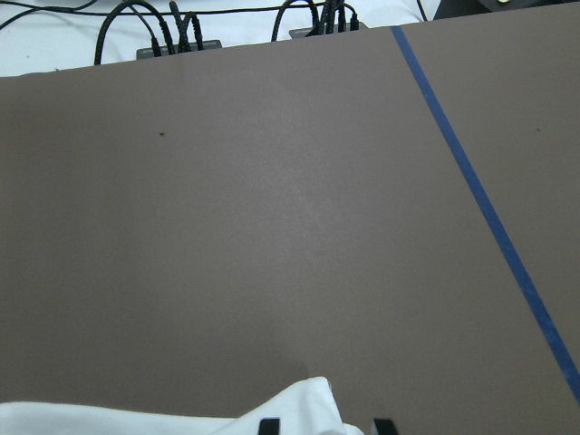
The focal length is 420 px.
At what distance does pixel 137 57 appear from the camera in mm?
467

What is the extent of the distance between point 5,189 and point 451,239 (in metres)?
0.303

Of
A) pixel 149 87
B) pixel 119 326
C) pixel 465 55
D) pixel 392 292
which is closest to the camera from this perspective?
pixel 119 326

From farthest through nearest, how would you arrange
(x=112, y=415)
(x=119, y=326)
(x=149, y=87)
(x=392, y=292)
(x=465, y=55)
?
(x=465, y=55), (x=149, y=87), (x=392, y=292), (x=119, y=326), (x=112, y=415)

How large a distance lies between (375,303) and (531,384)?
101 millimetres

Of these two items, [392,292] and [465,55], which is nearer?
[392,292]

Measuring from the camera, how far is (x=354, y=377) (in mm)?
242

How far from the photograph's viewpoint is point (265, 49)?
35.7 centimetres

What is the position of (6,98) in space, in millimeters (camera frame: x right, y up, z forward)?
(-214, 89, 314)

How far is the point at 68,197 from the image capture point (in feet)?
0.923

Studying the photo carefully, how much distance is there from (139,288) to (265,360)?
8.8 cm

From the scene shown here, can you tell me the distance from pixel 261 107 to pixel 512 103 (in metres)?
0.209

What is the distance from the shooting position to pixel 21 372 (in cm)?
23.1

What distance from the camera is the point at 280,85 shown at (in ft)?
1.114

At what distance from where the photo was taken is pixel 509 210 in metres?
0.301

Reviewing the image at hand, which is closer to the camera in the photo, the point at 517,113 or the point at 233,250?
the point at 233,250

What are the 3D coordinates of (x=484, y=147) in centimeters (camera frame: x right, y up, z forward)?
(15.0, 5.4, 32.6)

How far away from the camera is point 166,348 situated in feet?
0.794

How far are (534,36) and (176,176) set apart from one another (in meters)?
0.350

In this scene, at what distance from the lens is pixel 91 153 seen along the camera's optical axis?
0.298m

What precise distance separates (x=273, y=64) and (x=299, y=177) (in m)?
0.111

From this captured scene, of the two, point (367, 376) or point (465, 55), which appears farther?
point (465, 55)

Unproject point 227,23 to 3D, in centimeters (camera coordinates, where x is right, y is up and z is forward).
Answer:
(-7.9, 23.8, 51.5)
